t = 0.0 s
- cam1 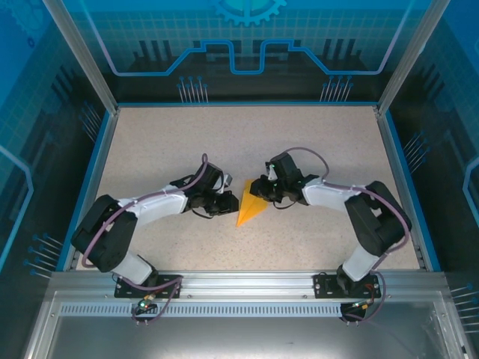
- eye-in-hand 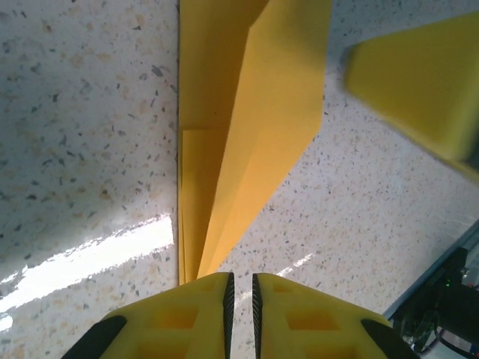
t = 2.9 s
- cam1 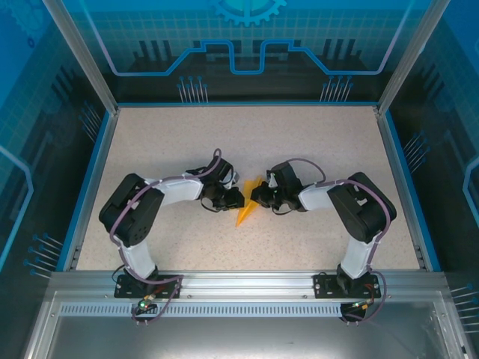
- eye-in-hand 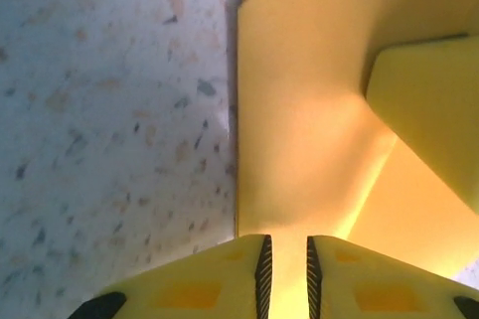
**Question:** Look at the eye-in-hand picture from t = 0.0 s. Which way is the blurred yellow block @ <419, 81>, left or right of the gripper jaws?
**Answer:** right

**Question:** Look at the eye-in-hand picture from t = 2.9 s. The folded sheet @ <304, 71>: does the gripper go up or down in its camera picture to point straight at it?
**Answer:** up

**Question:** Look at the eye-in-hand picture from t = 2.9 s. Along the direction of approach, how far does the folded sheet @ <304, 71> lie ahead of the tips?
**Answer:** 0.6 in

